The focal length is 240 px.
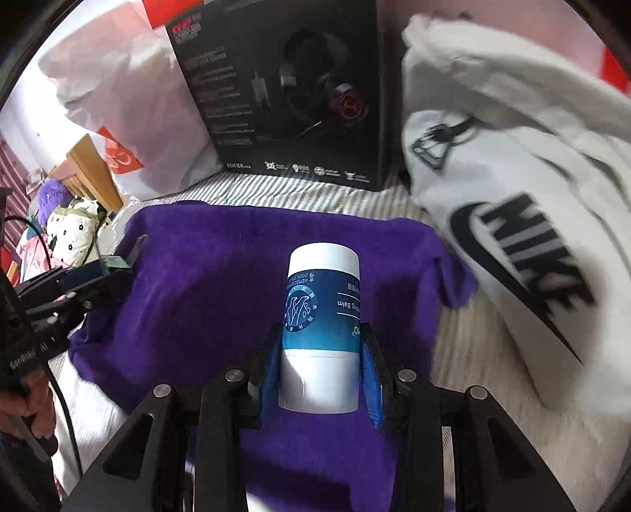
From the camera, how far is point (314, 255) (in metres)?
0.112

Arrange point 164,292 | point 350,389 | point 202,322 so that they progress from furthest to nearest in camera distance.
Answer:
point 164,292, point 202,322, point 350,389

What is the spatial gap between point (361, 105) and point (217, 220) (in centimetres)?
16.8

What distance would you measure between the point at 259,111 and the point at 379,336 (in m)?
0.233

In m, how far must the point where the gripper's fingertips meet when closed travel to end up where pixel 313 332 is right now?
0.033

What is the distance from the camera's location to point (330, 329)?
0.322 feet

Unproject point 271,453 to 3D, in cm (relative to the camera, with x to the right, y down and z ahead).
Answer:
(-3.4, 13.0, 13.0)

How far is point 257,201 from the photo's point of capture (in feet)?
0.876

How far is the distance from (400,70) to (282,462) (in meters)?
0.306

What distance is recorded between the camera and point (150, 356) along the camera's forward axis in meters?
0.177

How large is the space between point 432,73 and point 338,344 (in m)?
0.171

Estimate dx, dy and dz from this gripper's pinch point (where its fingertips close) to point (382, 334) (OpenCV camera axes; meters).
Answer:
(0.043, 0.011, 0.035)

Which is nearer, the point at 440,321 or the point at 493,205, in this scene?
the point at 493,205

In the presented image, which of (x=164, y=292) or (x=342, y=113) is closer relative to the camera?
(x=342, y=113)

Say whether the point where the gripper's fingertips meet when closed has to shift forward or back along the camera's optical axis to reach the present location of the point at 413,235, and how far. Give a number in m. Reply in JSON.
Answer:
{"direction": "forward", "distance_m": 0.036}

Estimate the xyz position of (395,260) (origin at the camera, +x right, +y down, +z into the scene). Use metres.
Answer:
(0.056, -0.006, 0.176)

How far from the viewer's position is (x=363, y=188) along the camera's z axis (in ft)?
0.828

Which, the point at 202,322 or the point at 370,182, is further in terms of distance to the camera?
the point at 370,182

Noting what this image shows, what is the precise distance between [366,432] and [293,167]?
265 millimetres

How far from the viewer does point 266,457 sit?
129mm

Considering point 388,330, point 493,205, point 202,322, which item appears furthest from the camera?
point 202,322

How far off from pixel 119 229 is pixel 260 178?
0.260 metres

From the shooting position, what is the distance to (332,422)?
139 millimetres

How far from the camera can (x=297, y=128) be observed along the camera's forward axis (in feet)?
0.688

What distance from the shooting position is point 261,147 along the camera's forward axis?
9.69 inches

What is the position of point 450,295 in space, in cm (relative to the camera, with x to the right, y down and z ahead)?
(9.9, 2.1, 16.5)

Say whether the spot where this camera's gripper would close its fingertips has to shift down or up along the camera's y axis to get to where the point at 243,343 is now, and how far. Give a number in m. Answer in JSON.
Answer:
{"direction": "down", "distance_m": 0.023}
